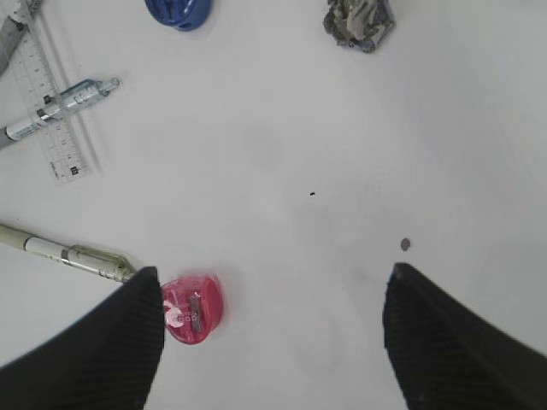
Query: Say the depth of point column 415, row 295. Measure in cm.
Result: 9.6 cm
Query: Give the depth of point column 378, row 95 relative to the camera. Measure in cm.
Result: 22.8 cm
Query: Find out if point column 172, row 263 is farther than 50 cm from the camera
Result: No
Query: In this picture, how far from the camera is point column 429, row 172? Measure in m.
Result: 0.226 m
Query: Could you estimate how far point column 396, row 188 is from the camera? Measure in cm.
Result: 23.2 cm
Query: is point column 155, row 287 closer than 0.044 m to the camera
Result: No
